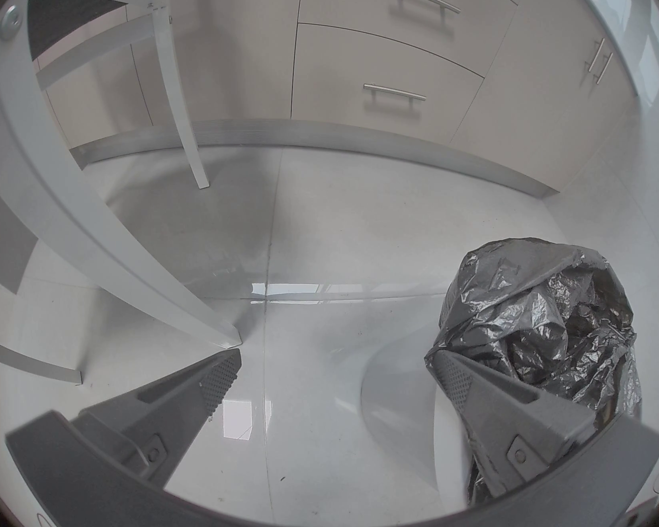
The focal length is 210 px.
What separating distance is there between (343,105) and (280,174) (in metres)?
0.230

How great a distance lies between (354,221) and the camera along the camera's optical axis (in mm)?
444

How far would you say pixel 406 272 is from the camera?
1.306 feet

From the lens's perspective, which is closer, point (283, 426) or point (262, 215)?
point (283, 426)

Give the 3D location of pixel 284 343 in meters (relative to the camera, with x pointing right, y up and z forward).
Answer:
(-0.069, -0.123, 0.302)

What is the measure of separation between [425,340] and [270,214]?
1.274 feet

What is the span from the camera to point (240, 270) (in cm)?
34.9

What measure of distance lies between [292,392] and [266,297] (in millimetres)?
154

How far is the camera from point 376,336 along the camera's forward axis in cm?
32.7

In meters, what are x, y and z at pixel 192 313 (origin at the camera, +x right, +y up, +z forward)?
(-0.115, -0.043, 0.152)

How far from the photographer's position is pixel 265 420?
0.243 m

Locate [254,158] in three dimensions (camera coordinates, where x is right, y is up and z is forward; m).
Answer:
(-0.209, 0.288, 0.508)

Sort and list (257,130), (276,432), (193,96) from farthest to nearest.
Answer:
1. (257,130)
2. (193,96)
3. (276,432)

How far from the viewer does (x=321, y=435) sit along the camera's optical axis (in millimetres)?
243

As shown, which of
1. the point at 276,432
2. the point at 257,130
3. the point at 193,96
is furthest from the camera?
the point at 257,130

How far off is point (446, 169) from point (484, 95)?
30.8cm

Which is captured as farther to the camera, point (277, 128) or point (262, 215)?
point (277, 128)

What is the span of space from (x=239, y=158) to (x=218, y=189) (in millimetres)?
133

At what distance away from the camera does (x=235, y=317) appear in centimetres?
30.8

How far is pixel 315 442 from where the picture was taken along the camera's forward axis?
0.237 m

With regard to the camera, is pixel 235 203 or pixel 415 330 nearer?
pixel 415 330

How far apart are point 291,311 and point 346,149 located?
508mm

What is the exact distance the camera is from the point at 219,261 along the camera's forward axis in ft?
1.150
